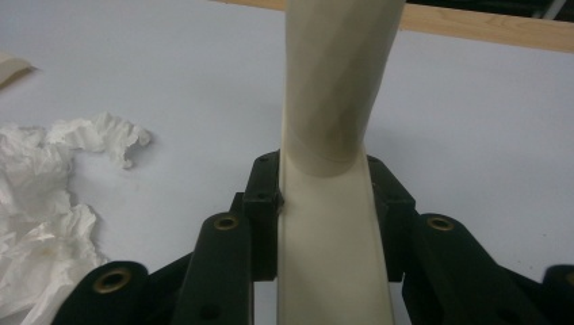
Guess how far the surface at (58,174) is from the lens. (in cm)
19.9 centimeters
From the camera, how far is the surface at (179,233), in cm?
17.5 centimeters
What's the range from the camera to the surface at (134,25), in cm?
33.1 centimeters
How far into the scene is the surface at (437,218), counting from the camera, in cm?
7.3 centimeters
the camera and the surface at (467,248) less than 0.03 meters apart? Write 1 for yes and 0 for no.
0
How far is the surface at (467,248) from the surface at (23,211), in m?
0.205 meters
